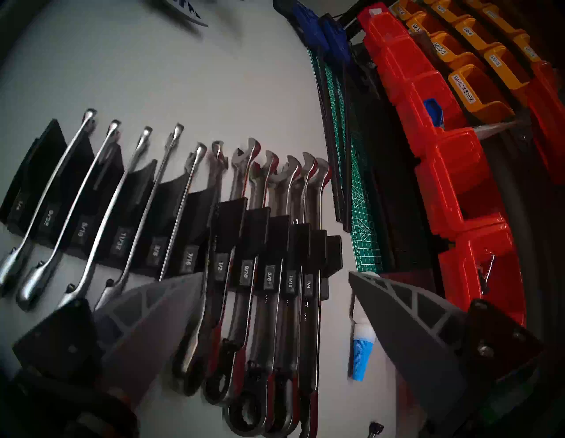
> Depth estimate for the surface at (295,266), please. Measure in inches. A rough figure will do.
6 in
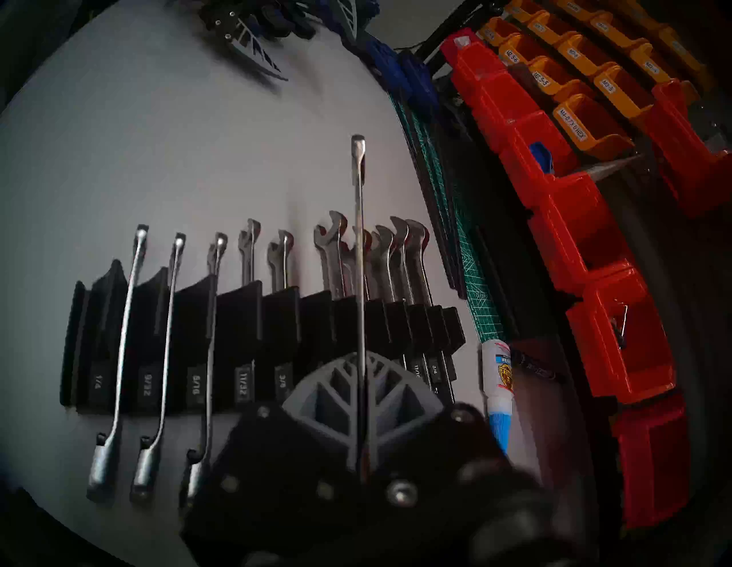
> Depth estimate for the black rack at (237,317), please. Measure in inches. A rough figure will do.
5 in
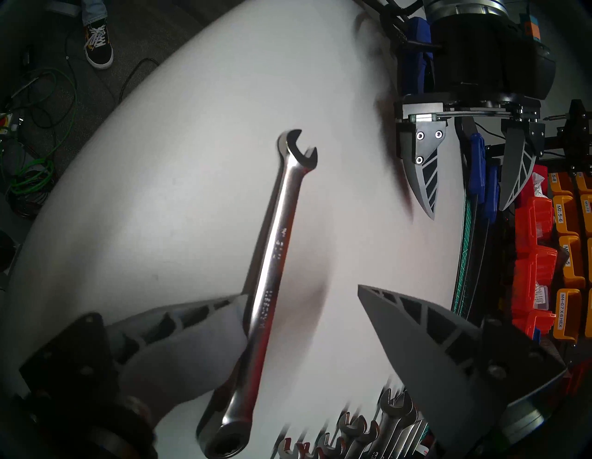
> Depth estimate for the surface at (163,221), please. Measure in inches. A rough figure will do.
3 in
